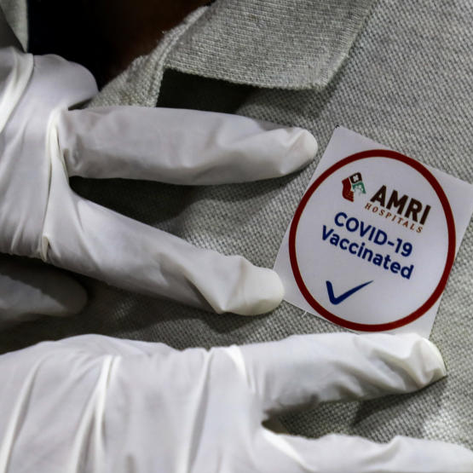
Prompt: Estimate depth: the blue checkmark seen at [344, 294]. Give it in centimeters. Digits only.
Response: 27.2

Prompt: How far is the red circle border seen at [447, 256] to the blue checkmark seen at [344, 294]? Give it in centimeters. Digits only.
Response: 2.9

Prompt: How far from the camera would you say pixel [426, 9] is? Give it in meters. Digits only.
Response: 0.271

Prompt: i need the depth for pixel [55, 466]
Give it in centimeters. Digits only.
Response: 25.3

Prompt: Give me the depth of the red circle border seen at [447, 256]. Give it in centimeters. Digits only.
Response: 26.5

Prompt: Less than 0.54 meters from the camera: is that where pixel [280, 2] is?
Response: yes

